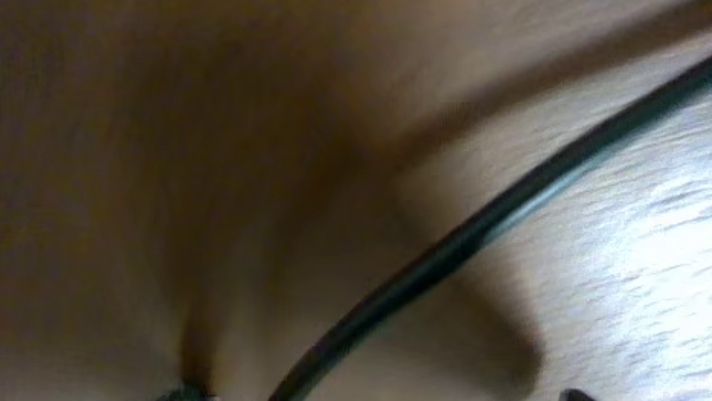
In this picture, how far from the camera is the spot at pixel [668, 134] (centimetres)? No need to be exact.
7 cm

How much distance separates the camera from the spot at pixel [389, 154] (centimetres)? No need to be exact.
8 cm

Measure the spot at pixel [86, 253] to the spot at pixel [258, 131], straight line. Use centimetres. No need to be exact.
4 cm

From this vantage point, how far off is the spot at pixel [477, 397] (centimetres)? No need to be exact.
10 cm

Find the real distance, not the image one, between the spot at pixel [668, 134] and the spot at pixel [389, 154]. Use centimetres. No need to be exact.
4 cm

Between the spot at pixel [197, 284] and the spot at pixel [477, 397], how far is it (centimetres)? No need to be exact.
6 cm

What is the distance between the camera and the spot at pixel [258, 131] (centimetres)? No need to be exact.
7 cm

